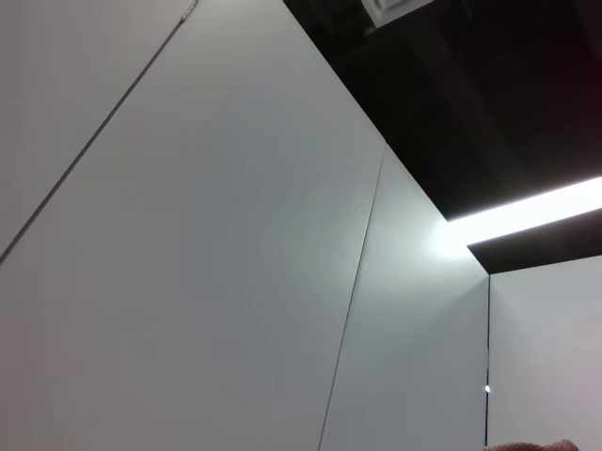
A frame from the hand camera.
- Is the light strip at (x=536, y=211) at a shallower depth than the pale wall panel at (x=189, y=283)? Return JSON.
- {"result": false}
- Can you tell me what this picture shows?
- It's a tilted, upward view of tall, smooth pale panels with thin seams between them, under a dark ceiling with a bright strip of light.
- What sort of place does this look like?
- Indoors, among tall pale partitions
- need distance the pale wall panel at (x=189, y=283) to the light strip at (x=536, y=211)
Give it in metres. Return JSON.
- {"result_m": 2.862}
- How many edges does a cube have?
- 12 edges
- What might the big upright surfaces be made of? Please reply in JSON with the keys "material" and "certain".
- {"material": "smooth painted board or plastic-like panel", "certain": false}
